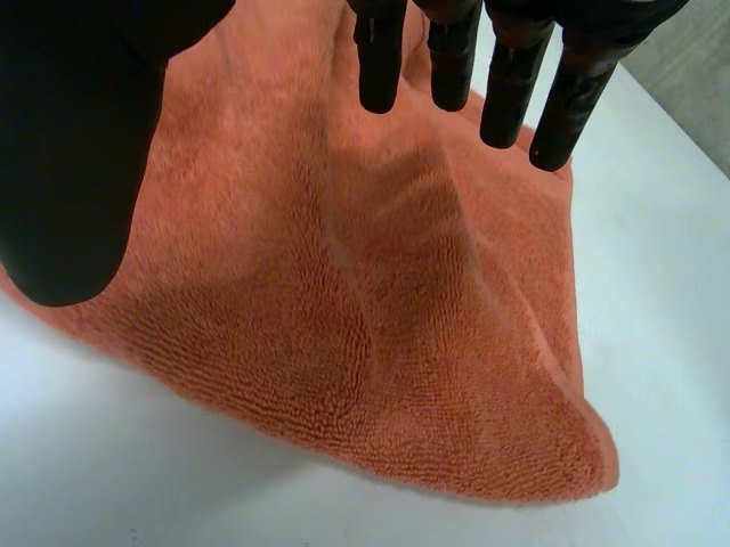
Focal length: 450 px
Prompt: What's the camera depth reading for the spot at pixel (x=283, y=107)?
[a] 484 millimeters [b] 232 millimeters
Response: b

Prompt: How far is the spot at pixel (x=692, y=116) from me, looking through this camera?
[a] 602 millimeters [b] 277 millimeters
Response: a

Prompt: depth of the spot at pixel (x=87, y=480)
[a] 1042 millimeters [b] 265 millimeters [c] 134 millimeters [d] 525 millimeters
Response: c

Prompt: Along the viewing direction, how far away is the spot at pixel (x=123, y=343)?
[a] 250 millimeters [b] 157 millimeters [c] 399 millimeters
Response: b

Prompt: Could you estimate how far the spot at pixel (x=370, y=157) is from the camera?
[a] 164 millimeters [b] 630 millimeters [c] 403 millimeters [d] 257 millimeters
Response: d

Prompt: is the spot at pixel (x=698, y=407) nearer to camera compared to the spot at pixel (x=332, y=507)
[a] Yes [b] No
Response: b

Prompt: How long would a straight line from the spot at pixel (x=698, y=407) to the spot at pixel (x=332, y=507) be?
[a] 252 millimeters [b] 156 millimeters
Response: a

